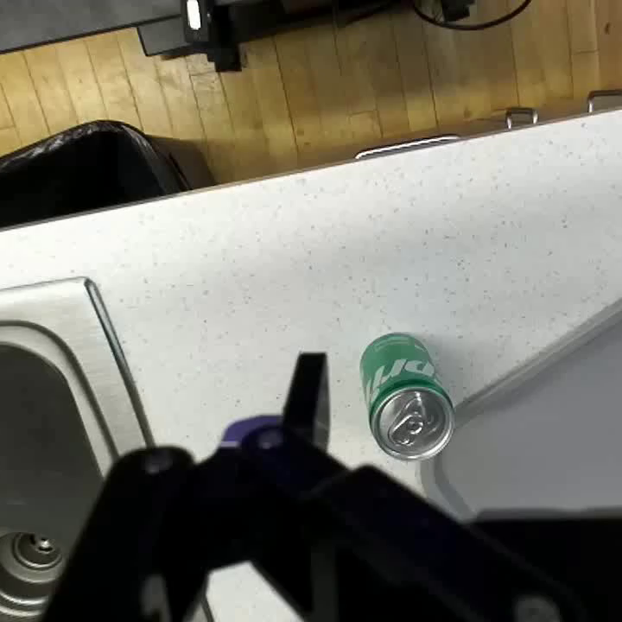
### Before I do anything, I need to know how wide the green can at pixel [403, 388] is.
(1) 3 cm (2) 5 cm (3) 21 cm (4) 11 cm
2

